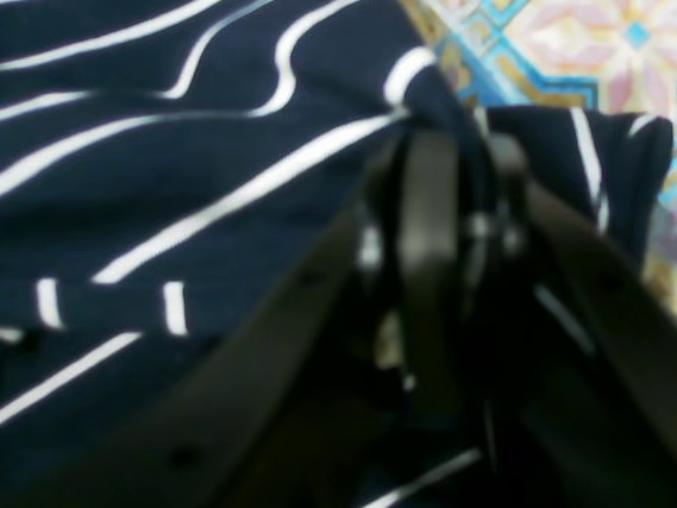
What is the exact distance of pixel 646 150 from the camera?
0.521 feet

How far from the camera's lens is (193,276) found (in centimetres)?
16.9

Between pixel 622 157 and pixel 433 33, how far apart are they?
0.07 m

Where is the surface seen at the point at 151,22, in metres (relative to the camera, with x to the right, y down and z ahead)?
(-0.048, -0.061, 0.179)

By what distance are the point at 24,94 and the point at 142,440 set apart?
13.9cm

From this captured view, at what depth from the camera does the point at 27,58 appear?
0.588 feet

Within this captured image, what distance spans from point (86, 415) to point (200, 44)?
0.10m

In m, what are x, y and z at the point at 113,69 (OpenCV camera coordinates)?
(-0.056, -0.048, 0.179)

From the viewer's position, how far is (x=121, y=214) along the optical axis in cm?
17.1

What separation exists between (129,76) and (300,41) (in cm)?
4.5

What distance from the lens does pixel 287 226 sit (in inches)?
6.57

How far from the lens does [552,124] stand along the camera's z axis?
6.47 inches

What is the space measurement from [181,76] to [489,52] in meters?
0.09

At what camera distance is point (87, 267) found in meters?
0.17

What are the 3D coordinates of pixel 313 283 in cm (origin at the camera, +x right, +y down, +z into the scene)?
(-0.3, 0.4, 8.6)

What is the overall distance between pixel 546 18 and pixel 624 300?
0.480 ft

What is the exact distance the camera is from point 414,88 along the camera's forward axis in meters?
0.16

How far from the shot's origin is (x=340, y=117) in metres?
0.17
